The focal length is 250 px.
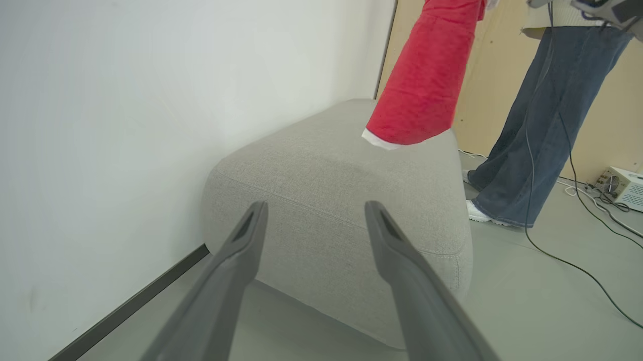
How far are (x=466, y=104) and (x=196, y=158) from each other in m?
1.689

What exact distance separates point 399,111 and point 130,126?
447mm

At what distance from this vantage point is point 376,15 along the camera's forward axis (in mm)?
1261

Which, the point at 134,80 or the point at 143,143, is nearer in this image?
the point at 134,80

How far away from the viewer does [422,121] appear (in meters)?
0.344

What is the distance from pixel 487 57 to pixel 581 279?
50.43 inches

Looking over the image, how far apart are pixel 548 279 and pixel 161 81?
1209 mm

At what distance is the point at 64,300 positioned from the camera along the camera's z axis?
0.398m

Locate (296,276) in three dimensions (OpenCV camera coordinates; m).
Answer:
(-0.046, 0.191, 0.460)

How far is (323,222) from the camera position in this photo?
1.387ft

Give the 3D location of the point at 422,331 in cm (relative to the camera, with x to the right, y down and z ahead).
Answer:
(2.8, 4.3, 6.6)

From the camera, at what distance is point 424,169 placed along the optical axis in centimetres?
54.9

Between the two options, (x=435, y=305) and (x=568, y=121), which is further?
(x=568, y=121)

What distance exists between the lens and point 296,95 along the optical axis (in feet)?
2.792

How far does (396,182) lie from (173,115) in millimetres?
459

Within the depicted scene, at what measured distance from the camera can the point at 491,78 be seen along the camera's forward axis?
1.500 meters

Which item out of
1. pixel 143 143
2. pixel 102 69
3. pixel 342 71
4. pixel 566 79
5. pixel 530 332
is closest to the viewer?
pixel 102 69

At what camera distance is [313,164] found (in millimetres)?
506

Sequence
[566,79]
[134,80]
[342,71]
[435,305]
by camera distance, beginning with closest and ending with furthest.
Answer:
[435,305] → [134,80] → [566,79] → [342,71]

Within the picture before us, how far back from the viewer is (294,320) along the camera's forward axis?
57.5 cm

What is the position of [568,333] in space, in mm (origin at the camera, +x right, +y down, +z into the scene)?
(657, 421, 606)

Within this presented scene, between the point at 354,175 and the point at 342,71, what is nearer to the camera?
the point at 354,175

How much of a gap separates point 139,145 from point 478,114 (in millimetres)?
1839
